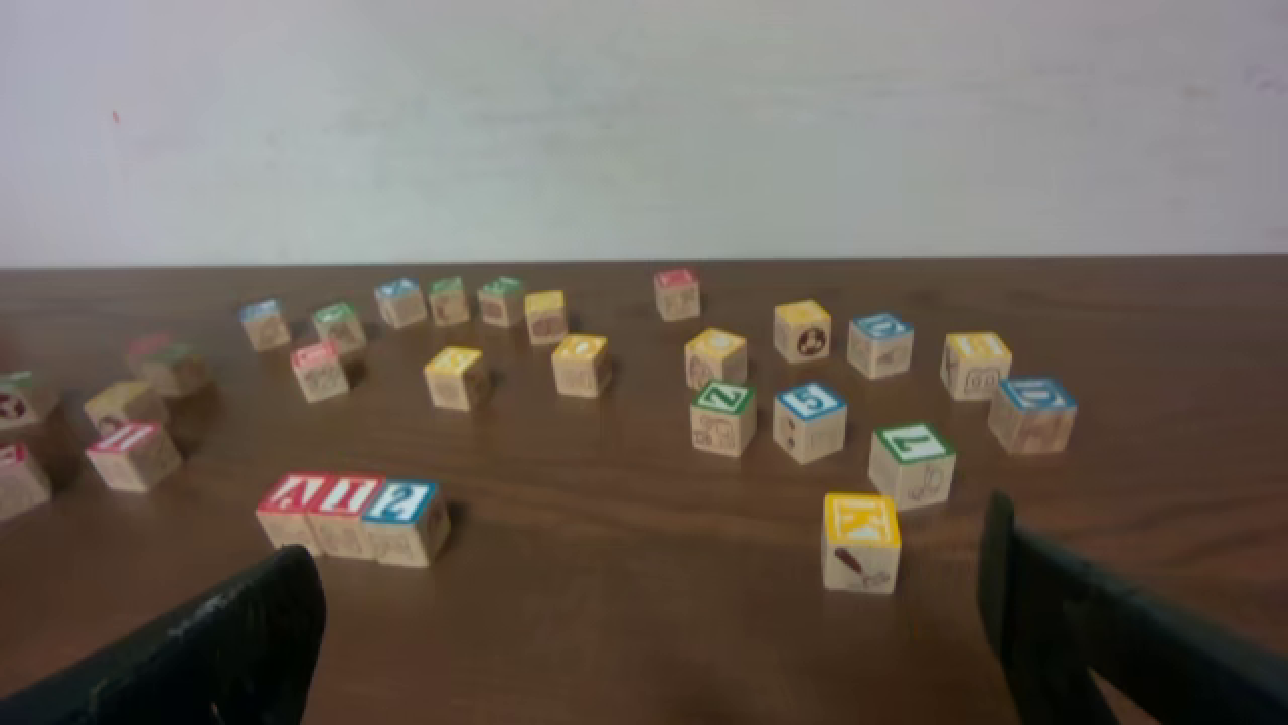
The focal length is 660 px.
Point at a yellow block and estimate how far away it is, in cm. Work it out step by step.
Pixel: (860, 522)
Edge pixels: (826, 520), (896, 520)
Span in the image = 896 − 826 = 70 px
True span ≈ 3.0 cm
Distance = focal length × true span ÷ span in the image = 660 × 3.0 ÷ 70 = 28.3 cm
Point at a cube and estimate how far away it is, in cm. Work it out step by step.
Pixel: (405, 520)
Edge pixels: (362, 520), (449, 526)
Span in the image = √((449 − 362)² + (526 − 520)²) = 87 px
True span ≈ 4.3 cm
Distance = focal length × true span ÷ span in the image = 660 × 4.3 ÷ 87 = 32.6 cm
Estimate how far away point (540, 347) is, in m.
0.511
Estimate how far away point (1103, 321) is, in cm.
47.1
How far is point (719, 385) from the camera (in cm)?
38.6
